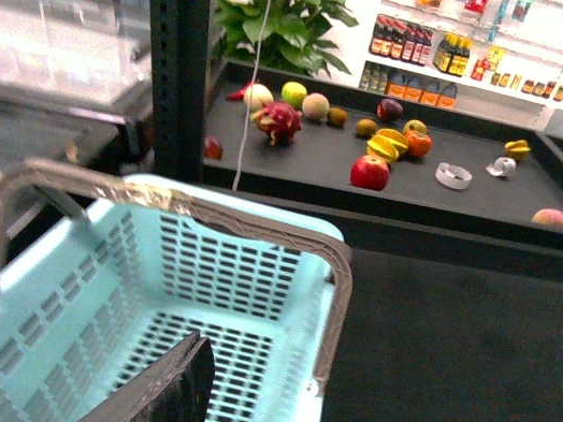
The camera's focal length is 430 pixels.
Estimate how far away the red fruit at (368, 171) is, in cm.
103.4
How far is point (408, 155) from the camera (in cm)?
131.0
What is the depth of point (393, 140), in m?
1.244
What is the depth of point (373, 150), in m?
1.213
